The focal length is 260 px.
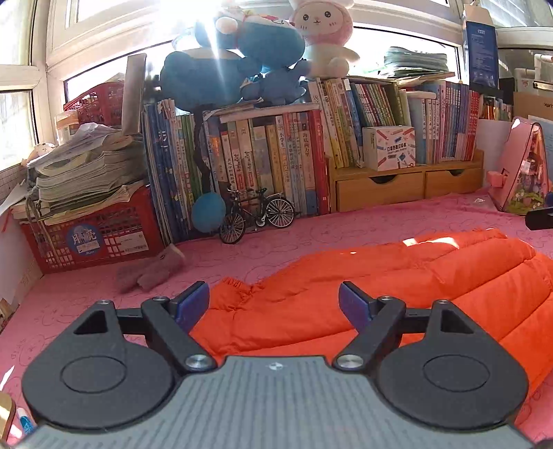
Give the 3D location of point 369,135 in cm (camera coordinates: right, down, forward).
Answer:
(20.6, -19.1, 51.4)

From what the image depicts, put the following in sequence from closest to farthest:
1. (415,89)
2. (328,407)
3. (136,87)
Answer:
(328,407)
(136,87)
(415,89)

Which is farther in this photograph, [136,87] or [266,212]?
[266,212]

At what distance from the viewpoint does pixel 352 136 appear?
21.84 inches

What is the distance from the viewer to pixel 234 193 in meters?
0.515

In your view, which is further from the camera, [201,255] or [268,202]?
[268,202]

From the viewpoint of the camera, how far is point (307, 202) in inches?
22.23

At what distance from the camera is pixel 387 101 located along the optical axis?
1.750 feet

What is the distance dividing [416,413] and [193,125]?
507 millimetres

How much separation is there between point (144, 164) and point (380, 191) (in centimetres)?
50.5

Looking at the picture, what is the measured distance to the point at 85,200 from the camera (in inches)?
14.47

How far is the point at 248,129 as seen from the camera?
1.597ft

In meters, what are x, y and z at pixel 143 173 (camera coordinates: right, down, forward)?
(-0.260, -0.100, 0.457)

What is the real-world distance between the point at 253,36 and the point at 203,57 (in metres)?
0.104

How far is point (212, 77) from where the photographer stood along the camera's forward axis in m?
0.413

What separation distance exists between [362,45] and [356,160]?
37.3cm

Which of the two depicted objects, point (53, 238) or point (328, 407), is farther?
point (53, 238)

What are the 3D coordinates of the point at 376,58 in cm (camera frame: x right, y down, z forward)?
(29.2, -47.8, 59.3)

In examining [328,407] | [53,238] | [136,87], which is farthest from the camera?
[53,238]

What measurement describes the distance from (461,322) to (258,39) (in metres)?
0.518

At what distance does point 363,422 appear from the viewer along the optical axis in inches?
1.49

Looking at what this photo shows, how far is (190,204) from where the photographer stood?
49.0cm

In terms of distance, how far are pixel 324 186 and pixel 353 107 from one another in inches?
8.01
